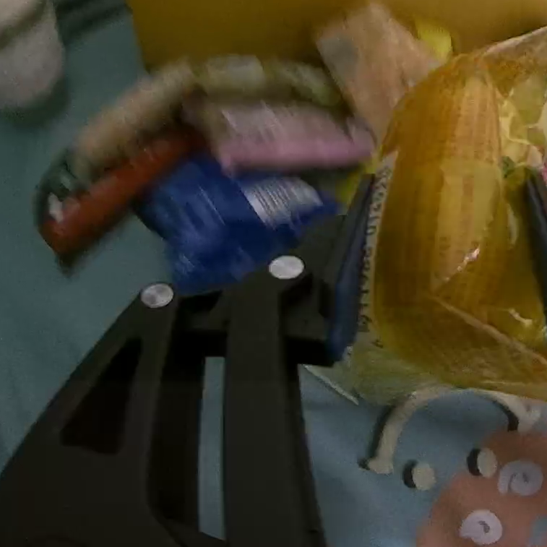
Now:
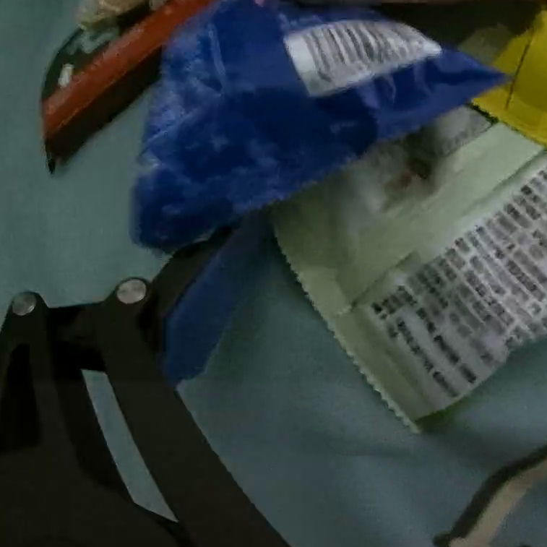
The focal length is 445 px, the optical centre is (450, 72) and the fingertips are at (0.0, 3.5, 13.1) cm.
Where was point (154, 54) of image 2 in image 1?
[133, 195]
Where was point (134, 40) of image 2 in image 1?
[115, 184]
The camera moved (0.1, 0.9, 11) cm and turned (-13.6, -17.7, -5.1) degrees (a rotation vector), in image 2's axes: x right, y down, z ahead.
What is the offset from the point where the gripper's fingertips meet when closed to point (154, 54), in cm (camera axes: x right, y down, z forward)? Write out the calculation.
Same point in image 1: (133, 195)
Lens distortion: too large to triangulate
Estimated depth ≈ 14.3 cm
Right of the camera ≈ -11.3 cm
Down from the camera ≈ -0.7 cm
Offset = (right, down, depth) - fingertips = (-11.3, -0.7, 14.3) - (0.0, 3.5, 13.1) = (-11.3, -4.2, 1.2) cm
If I closed now, would that point be between the fingertips? no
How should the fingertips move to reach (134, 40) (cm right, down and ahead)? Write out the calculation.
Same point in image 1: (115, 184)
Lens distortion: too large to triangulate
Estimated depth ≈ 14.3 cm
Right of the camera ≈ -12.4 cm
Down from the camera ≈ -1.3 cm
Offset = (right, down, depth) - fingertips = (-12.4, -1.3, 14.3) - (0.0, 3.5, 13.1) = (-12.4, -4.8, 1.2) cm
If I closed now, would that point be between the fingertips? no
